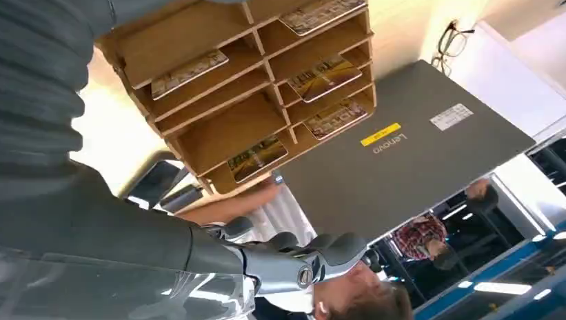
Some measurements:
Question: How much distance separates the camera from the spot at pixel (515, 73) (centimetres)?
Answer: 54.3

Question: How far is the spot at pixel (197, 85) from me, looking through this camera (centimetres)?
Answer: 24.3

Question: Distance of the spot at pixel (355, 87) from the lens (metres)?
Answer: 0.308

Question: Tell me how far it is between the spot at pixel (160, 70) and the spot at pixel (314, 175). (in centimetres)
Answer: 31.5

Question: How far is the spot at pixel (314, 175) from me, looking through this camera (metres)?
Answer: 0.486

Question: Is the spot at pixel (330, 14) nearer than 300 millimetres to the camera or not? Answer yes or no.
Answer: Yes

